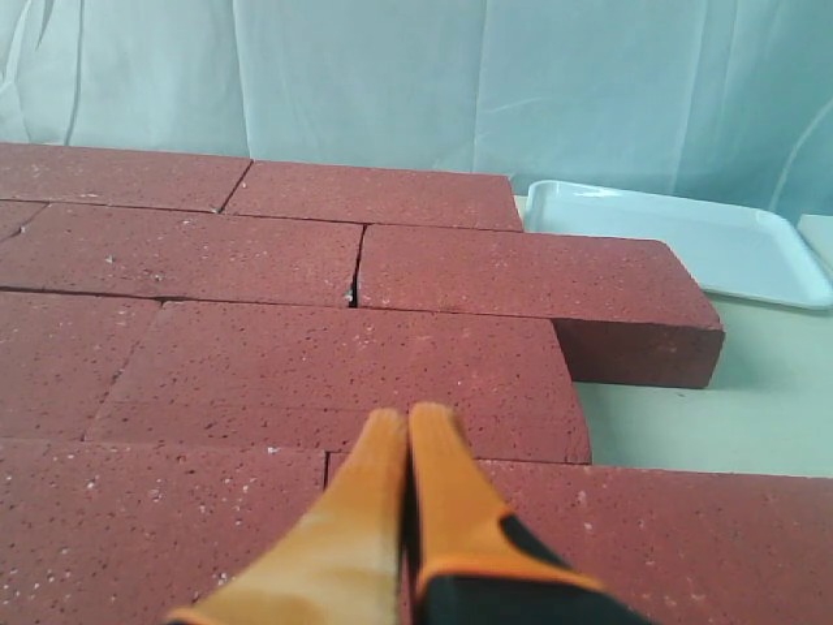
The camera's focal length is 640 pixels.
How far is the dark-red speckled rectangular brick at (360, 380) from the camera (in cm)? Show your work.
Actual span ~ 23.4 cm
Endpoints: (126, 369), (573, 390)
Apparent span = sqrt((573 - 126)**2 + (390 - 369)**2) = 447 px
Distance from the camera = focal length * actual span / apparent span = 640 * 23.4 / 447 = 33.5 cm
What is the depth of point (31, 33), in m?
0.69
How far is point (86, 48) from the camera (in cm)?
69.1
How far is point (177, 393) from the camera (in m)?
0.32
